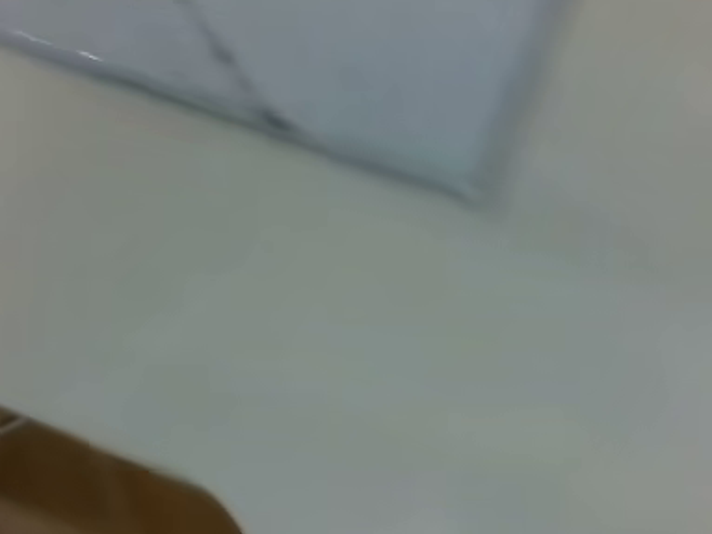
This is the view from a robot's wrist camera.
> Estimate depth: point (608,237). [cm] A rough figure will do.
48
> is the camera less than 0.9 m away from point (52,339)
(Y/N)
Y
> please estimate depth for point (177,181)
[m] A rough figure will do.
0.50
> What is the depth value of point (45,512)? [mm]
1093
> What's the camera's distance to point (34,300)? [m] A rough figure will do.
0.49
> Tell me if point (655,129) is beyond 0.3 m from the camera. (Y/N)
Y
